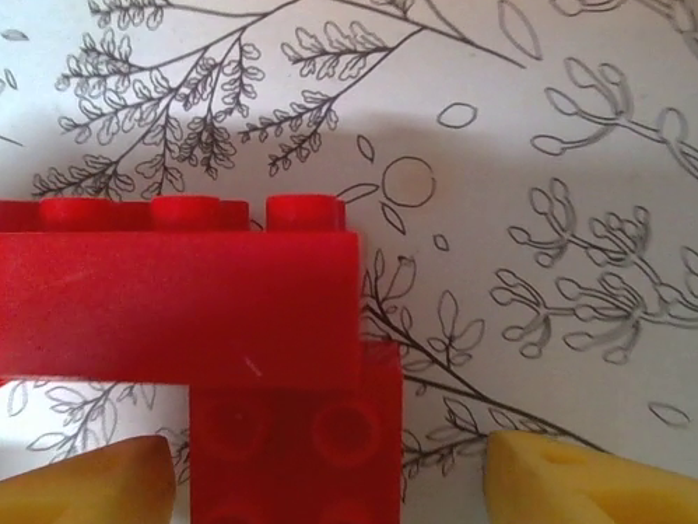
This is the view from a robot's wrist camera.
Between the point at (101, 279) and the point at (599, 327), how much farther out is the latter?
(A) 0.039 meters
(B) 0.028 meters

B

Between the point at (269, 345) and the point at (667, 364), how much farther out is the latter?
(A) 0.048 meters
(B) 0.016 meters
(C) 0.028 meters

C

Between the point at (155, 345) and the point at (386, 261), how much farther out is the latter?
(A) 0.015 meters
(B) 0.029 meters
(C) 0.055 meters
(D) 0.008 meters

B

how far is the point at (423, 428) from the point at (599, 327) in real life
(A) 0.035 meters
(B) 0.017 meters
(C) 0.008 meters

A

